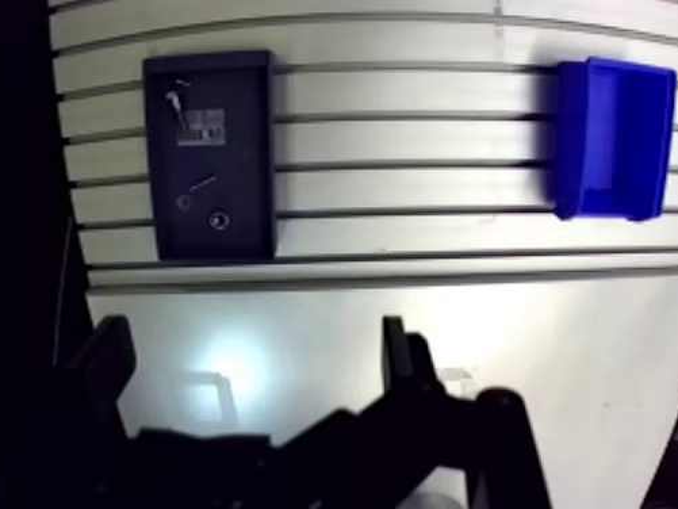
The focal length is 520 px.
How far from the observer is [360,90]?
0.490 metres

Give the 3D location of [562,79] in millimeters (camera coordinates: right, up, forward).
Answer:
(226, 180, 471)

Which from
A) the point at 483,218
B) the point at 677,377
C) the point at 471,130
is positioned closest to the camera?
the point at 471,130

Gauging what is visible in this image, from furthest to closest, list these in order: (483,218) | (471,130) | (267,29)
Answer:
1. (483,218)
2. (471,130)
3. (267,29)

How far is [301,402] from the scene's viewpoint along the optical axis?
60.6 centimetres

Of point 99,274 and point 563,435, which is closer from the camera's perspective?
point 99,274

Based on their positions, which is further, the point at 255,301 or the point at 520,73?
the point at 255,301

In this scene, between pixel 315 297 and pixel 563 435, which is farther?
pixel 563 435

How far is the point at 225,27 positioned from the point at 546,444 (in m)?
0.647

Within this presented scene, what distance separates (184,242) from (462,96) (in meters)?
0.325

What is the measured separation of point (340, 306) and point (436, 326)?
0.359 ft

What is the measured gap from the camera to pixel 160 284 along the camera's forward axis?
567mm

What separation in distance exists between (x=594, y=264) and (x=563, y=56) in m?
0.242

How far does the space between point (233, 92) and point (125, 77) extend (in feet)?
0.395

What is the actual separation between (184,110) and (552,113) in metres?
0.376

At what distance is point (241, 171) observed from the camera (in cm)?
51.3

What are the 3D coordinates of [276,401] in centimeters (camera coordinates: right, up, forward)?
(-7.5, -17.7, 60.6)

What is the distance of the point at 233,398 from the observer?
60.7 cm

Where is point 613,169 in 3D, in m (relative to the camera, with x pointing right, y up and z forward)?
(0.303, 0.095, 0.512)

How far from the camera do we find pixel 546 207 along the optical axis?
0.534 meters

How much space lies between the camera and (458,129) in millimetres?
503

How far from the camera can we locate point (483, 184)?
52.2 cm

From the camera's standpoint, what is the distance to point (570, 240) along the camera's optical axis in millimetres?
543
